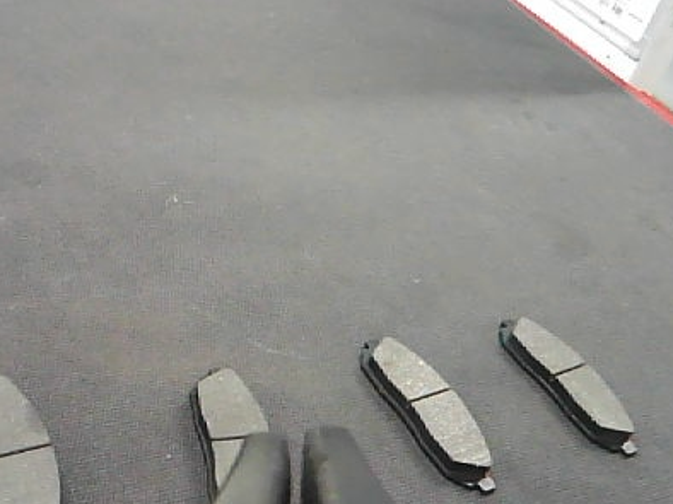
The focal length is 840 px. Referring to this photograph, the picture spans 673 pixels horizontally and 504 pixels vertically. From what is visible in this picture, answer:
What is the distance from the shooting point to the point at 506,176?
0.753m

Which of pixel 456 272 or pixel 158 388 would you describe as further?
pixel 456 272

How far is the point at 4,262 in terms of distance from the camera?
0.493 meters

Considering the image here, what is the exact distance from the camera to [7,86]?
65.1 centimetres

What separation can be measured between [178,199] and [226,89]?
18.4cm

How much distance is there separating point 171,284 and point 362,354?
0.126 m

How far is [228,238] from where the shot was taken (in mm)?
571

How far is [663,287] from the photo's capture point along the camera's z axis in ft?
2.204

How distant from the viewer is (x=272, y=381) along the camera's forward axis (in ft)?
1.561

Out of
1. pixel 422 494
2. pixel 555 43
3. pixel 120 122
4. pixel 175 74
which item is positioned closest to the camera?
pixel 422 494

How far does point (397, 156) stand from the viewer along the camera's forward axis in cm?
72.9

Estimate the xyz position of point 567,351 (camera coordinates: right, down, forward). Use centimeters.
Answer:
(14.9, 6.4, 55.2)

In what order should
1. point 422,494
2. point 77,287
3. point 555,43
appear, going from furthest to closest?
point 555,43 > point 77,287 > point 422,494

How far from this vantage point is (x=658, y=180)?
827 millimetres

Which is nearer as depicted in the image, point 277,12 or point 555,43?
point 277,12

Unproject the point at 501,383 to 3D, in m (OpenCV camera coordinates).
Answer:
(0.102, 0.082, 0.531)

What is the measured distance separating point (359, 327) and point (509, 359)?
0.331ft

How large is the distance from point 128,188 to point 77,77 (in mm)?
158

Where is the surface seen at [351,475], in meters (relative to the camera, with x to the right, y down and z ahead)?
(0.002, 0.029, 0.107)

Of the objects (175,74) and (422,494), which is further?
(175,74)

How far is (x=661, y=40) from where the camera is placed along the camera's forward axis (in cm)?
100.4

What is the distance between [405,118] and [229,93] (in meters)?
0.167

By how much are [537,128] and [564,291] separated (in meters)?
0.265
